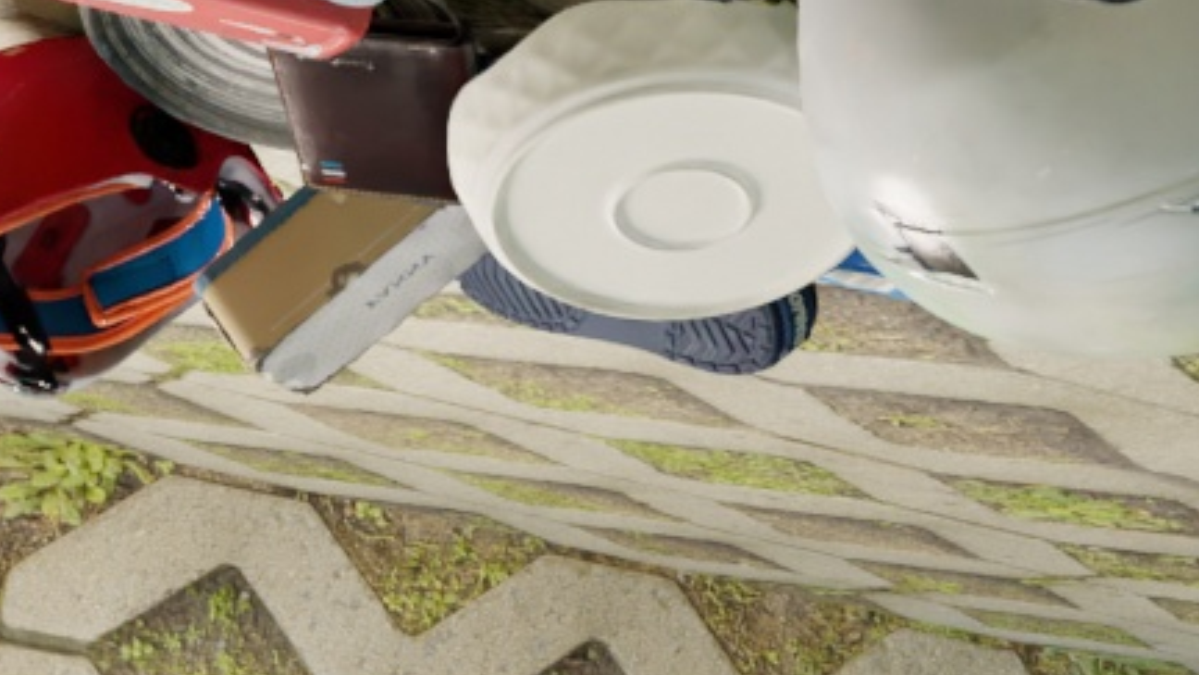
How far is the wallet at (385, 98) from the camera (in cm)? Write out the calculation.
Edge pixels: (272, 68), (475, 68)
Real span ≈ 9.1 cm
Apparent span = 475 − 272 = 203 px
Focal length ≈ 2550 px
Distance from the camera = focal length × real span ÷ apparent span = 2550 × 9.1 ÷ 203 = 114.3 cm
